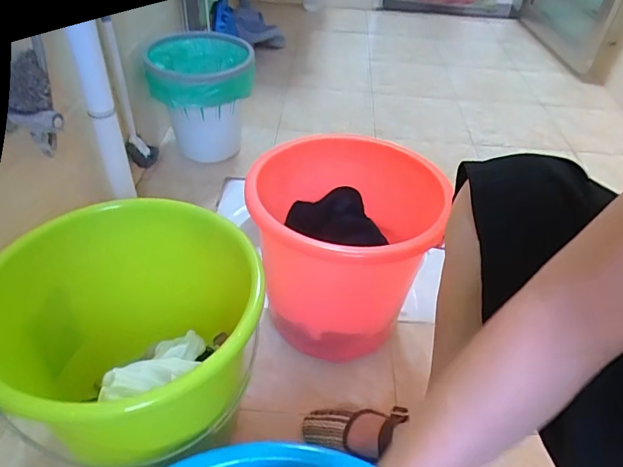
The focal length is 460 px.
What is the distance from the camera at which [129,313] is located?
0.676m

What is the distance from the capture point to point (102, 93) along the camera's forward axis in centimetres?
80.1

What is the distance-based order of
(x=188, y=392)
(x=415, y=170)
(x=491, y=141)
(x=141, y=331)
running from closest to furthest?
(x=188, y=392)
(x=141, y=331)
(x=415, y=170)
(x=491, y=141)

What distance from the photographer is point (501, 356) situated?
312mm

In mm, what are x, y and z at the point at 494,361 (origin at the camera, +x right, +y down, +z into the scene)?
(126, 88, 314)

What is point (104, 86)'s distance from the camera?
0.791m

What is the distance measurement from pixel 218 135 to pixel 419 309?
26.17 inches

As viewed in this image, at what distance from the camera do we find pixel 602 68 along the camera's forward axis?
1.722m

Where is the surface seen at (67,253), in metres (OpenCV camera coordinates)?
(-0.328, 0.027, 0.613)

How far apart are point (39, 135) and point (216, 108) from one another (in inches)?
19.07

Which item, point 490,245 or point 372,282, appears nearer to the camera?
point 490,245

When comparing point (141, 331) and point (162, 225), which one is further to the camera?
point (141, 331)

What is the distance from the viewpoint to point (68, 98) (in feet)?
2.648

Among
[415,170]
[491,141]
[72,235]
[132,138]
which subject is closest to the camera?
[72,235]

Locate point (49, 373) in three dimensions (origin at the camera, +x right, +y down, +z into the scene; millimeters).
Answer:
(-371, 199, 646)

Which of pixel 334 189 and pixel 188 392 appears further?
pixel 334 189

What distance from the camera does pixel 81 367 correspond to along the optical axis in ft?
2.198

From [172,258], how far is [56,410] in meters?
0.256

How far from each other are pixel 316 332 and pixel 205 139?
64.4 centimetres

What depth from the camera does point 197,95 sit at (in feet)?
3.441

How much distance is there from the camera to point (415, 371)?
81.7cm

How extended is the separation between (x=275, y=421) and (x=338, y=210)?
14.53 inches

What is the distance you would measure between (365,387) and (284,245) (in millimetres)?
310
